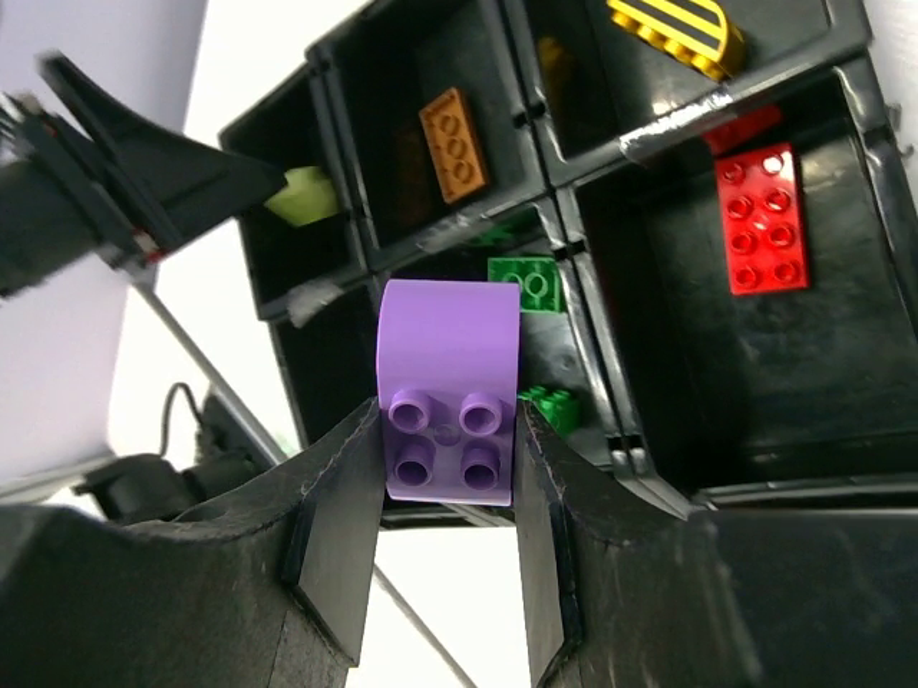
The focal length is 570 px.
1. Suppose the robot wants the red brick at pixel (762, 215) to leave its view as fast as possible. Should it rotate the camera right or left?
Left
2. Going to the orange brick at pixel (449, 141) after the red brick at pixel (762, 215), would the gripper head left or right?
Left
